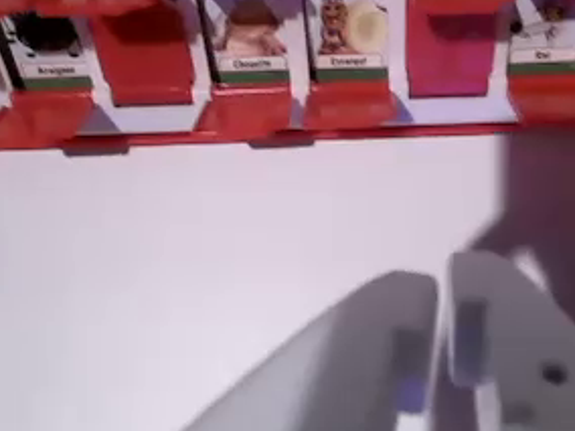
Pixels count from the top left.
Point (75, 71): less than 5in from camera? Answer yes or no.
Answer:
No
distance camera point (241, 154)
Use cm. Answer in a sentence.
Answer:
The camera sees point (241, 154) at a depth of 24.4cm.
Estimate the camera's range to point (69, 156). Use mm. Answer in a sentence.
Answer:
The camera is separated from point (69, 156) by 252mm.
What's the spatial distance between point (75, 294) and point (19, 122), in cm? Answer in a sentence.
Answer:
The direct distance between point (75, 294) and point (19, 122) works out to 5.9cm.
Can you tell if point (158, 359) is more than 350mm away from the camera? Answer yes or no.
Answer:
No
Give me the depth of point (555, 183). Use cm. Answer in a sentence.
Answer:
The distance from the camera to point (555, 183) is 22.8cm.
